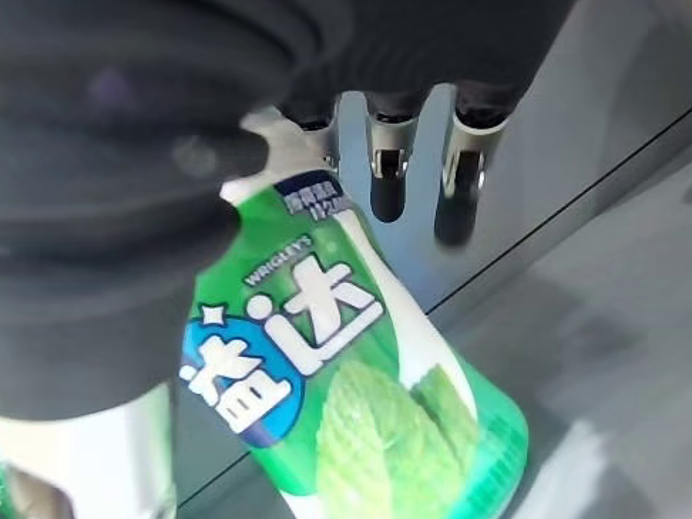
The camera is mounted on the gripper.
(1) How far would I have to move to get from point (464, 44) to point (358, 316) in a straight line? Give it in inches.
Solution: 2.3 inches
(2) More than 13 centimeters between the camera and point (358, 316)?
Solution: no
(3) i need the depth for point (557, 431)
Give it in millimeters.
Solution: 143 millimeters
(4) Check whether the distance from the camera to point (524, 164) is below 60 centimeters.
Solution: yes
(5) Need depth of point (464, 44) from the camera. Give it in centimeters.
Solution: 6.8 centimeters
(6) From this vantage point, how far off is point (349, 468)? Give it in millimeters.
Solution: 96 millimeters
